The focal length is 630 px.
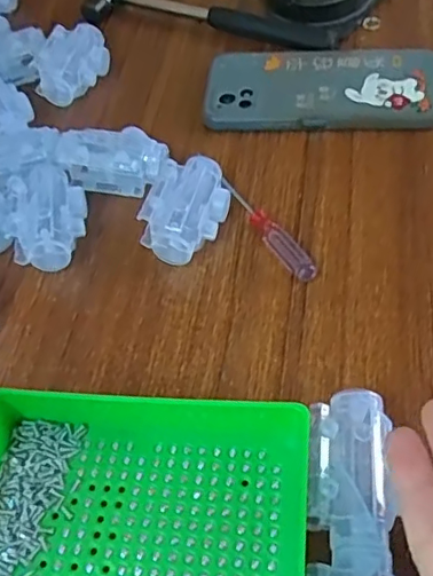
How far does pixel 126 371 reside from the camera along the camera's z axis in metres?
0.340

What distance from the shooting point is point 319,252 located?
37.5 cm

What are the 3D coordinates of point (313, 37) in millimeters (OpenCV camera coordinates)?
(73, -188, 486)

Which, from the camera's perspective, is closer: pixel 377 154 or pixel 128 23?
pixel 377 154

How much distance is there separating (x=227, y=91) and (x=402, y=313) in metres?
0.208

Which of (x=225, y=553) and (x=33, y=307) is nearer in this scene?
(x=225, y=553)

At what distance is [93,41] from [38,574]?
37.8 cm

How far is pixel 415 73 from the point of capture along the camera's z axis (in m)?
0.446

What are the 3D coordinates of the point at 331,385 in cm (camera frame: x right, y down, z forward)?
(5.9, 5.0, 32.4)

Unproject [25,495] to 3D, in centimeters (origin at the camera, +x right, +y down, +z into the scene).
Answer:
(-8.7, 9.5, 28.6)

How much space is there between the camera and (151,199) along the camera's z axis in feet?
1.217

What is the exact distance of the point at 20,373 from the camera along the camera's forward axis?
1.131ft

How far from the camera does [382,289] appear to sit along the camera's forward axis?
356 mm

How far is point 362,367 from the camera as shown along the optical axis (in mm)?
329

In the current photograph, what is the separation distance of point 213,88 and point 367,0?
0.511 feet

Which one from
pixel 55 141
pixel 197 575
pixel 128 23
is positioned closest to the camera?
pixel 197 575

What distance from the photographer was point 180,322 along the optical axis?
35.6 cm

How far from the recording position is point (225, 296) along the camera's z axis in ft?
1.196

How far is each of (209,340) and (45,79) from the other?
0.242 m

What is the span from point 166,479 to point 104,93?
0.310 metres

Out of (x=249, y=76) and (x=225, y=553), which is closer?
(x=225, y=553)

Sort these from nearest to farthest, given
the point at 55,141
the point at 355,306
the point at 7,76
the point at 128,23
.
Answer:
1. the point at 355,306
2. the point at 55,141
3. the point at 7,76
4. the point at 128,23

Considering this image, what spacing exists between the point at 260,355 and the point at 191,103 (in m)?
0.220
